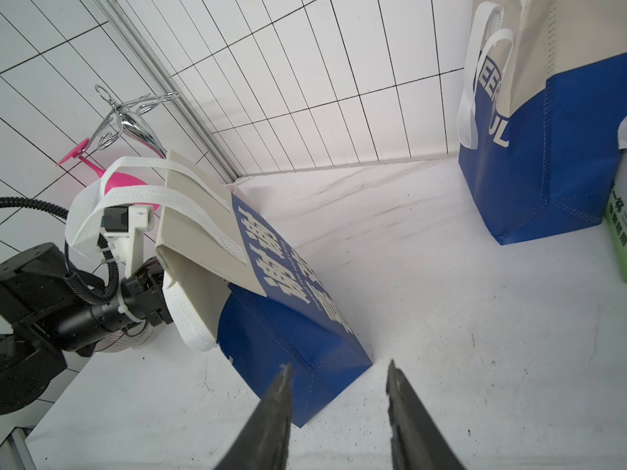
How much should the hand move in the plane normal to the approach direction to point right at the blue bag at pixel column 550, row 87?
right by 18.2 centimeters, up by 9.3 centimeters

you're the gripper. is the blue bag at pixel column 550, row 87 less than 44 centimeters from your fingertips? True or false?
true

